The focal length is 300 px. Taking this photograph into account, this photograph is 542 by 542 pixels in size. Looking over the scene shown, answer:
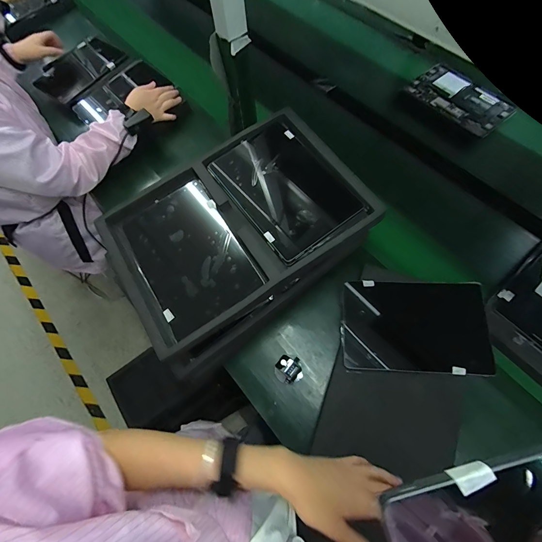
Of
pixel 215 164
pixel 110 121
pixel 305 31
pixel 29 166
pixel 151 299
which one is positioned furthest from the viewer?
pixel 305 31

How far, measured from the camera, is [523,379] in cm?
54.6

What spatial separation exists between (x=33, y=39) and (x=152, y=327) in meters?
1.030

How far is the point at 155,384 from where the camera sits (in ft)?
3.586

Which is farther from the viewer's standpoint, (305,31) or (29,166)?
(305,31)

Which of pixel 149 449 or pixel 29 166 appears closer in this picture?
pixel 149 449

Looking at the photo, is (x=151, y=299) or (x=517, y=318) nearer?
(x=151, y=299)

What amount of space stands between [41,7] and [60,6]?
0.214 ft

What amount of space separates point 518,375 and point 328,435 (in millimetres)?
362

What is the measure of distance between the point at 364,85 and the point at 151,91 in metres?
0.778

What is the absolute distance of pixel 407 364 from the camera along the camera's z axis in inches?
21.39

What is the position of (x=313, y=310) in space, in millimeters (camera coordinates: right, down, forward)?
(89, 82, 637)

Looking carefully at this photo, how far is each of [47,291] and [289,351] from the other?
1552mm

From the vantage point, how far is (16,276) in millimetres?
1617

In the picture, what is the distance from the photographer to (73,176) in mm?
713

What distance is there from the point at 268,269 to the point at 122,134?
561 millimetres

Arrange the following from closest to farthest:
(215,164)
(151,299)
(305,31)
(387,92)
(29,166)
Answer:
(151,299), (215,164), (29,166), (387,92), (305,31)

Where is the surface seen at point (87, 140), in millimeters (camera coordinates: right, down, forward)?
(-443, -313, 733)

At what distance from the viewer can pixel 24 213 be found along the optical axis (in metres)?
0.799

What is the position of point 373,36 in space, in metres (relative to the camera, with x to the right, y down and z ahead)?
(0.367, -0.843, 1.096)

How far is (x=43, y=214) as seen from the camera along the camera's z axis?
844 mm

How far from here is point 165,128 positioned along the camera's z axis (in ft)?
2.780

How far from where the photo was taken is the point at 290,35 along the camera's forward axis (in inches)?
48.78
